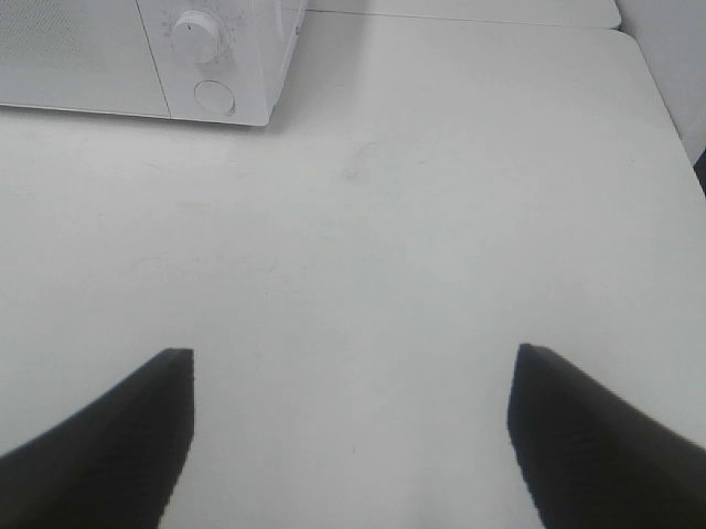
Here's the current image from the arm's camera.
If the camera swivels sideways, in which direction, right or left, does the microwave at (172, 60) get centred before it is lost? left
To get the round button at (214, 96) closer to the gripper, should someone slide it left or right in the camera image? right
